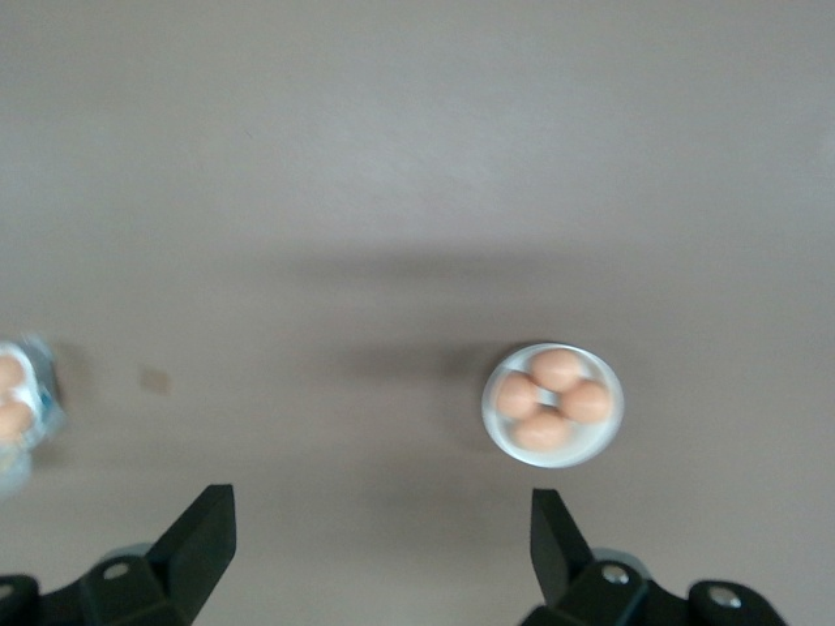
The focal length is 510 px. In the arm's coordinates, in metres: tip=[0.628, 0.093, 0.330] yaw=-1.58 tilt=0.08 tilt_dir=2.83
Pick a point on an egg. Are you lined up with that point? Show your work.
Egg: at (555, 368)
Where the gripper would land: (414, 309)
Gap right in the picture: about 0.125 m
Gap up in the picture: about -0.044 m
Picture right, in the arm's axes = (cos(yaw), sin(yaw)) = (cos(-1.58), sin(-1.58)) = (-0.009, -1.000)
Picture up, in the arm's axes = (-sin(yaw), cos(yaw)) = (1.000, -0.009)
Move = gap right * picture right + gap up * picture up = 0.125 * (-0.009, -1.000) + (-0.044) * (1.000, -0.009) = (-0.045, -0.125) m
New position = tip + move = (0.628, 0.093) + (-0.045, -0.125) = (0.583, -0.032) m
Length of the move = sqrt((-0.045)^2 + (-0.125)^2) = 0.133 m
Lined up (within 0.02 m)? 0.133 >= 0.02, so no
